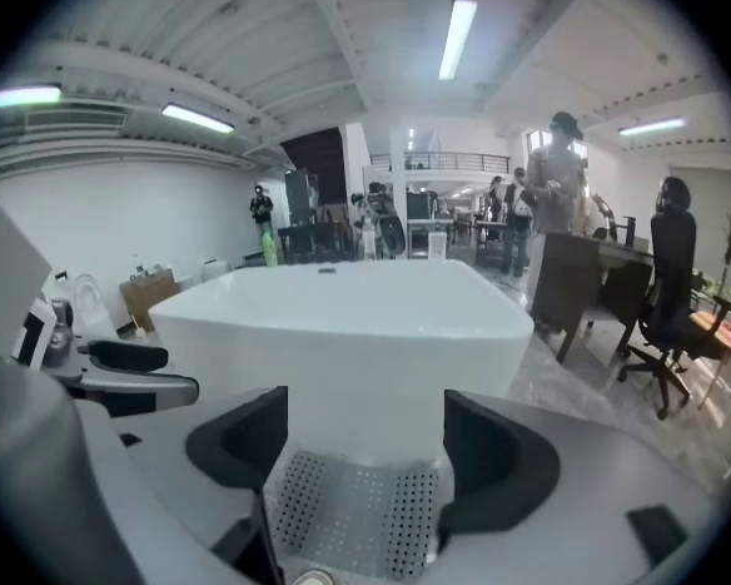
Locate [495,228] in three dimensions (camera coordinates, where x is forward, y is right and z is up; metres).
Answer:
(2.687, 2.129, 1.060)

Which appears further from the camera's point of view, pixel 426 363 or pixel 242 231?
pixel 242 231

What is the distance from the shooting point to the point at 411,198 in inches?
119.21

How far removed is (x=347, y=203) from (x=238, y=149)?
2.39 m

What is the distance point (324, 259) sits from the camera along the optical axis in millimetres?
3345

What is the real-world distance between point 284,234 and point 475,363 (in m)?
3.31

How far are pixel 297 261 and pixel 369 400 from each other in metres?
3.31

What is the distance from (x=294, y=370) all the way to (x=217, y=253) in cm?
376.9

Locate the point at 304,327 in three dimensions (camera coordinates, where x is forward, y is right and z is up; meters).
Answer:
(0.367, -0.122, -0.070)

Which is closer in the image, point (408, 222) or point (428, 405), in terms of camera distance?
point (428, 405)

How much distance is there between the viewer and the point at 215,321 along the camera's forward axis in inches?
16.54

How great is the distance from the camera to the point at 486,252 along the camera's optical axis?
118.04 inches

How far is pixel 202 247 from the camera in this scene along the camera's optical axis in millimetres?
2675

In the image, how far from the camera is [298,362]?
1.318ft

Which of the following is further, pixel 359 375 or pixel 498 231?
pixel 498 231

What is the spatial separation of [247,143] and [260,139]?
0.26 metres

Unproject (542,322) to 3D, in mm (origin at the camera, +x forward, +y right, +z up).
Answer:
(1126, 1353, -225)

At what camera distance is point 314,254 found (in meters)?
3.32

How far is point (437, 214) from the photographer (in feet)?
10.36

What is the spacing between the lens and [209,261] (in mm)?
2838

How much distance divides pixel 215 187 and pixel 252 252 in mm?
1550
